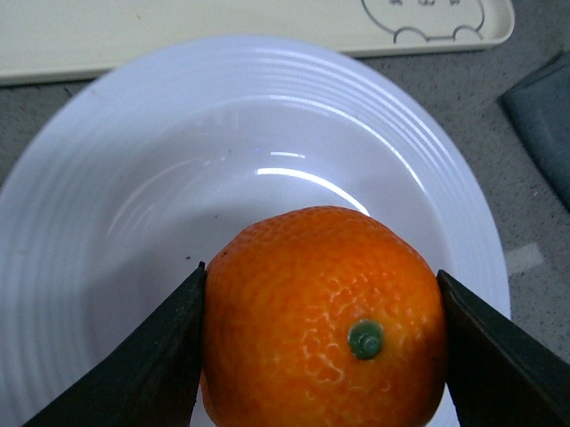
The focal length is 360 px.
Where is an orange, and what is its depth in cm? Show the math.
Pixel: (307, 275)
Edge pixels: (204, 316), (443, 316)
Span in the image = 443 - 204 = 239 px
True span ≈ 5.7 cm
Distance from the camera = focal length × true span / span in the image = 360 × 5.7 / 239 = 8.6 cm
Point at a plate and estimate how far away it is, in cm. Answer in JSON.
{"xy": [215, 135], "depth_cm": 15.7}
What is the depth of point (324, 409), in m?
0.07
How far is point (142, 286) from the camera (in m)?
0.14
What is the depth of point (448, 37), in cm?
25.7
